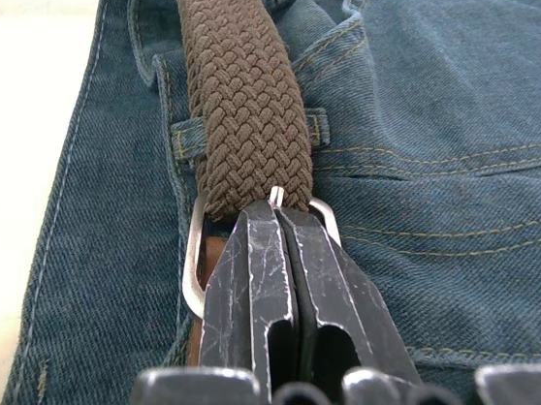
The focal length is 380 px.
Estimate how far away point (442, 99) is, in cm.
14.6
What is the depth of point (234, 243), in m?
0.07
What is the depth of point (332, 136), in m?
0.12
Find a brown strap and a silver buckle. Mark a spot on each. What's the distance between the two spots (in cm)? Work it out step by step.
Brown strap: at (243, 89), depth ≈ 10.4 cm
Silver buckle: at (194, 295), depth ≈ 8.3 cm
Difference across the image ≈ 5.0 cm
Depth difference = 10.4 − 8.3 = 2.1 cm
Distance = √(difference across the image² + depth difference²) = √(5.0² + 2.1²) = 5.4 cm
